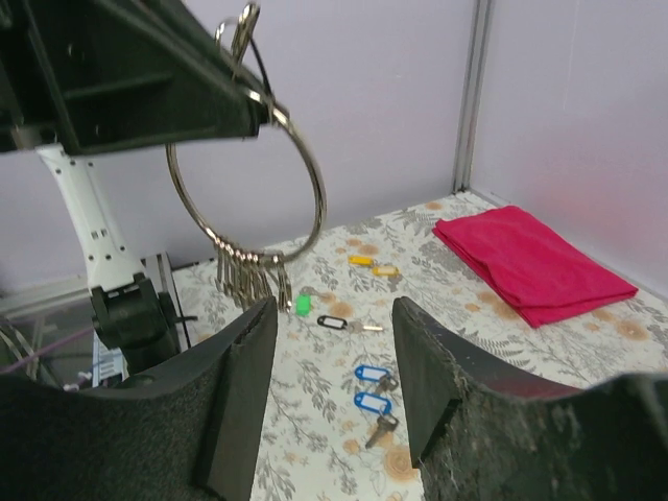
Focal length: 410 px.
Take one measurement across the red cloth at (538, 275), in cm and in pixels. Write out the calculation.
Real span: about 30.1 cm
Endpoints: (456, 219), (589, 310)
Apparent span = sqrt((589 - 456)^2 + (310 - 219)^2) = 161 px
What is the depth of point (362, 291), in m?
0.695
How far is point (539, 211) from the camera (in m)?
0.864
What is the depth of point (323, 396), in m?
0.523
